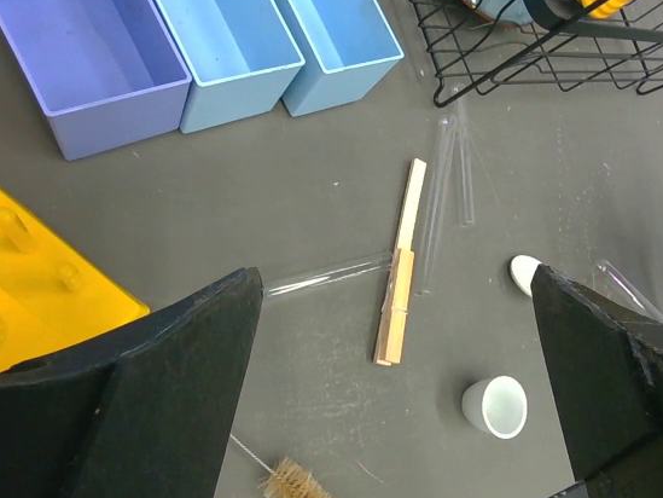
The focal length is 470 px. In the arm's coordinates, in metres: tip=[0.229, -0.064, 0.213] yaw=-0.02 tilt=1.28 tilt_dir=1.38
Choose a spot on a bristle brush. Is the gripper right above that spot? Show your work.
Bristle brush: pixel (290, 486)
Spot straight below the gripper: (247, 339)
Offset right in the image ≈ 0.033 m
Offset up in the image ≈ -0.088 m
Image right, in the arm's axes = (cos(yaw), sin(yaw)) = (cos(-0.02), sin(-0.02)) = (1.000, -0.020)
Image up, in the arm's axes = (-sin(yaw), cos(yaw)) = (0.020, 1.000)
Move = offset right · image right + offset up · image up = 0.033 · (1.000, -0.020) + (-0.088) · (0.020, 1.000) = (0.031, -0.089) m
Goal = tip + move = (0.229, -0.064) + (0.031, -0.089) = (0.260, -0.153) m
Length of the move = √(0.031² + (-0.089)²) = 0.094 m
Lined up (within 0.02 m)? 0.094 ≥ 0.02, so no
